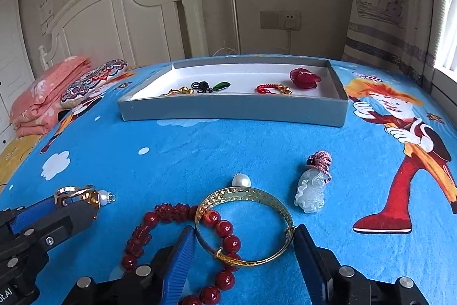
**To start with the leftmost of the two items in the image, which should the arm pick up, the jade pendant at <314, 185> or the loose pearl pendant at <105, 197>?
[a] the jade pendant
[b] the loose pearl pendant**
b

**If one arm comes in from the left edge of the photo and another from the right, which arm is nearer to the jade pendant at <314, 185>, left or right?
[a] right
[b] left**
a

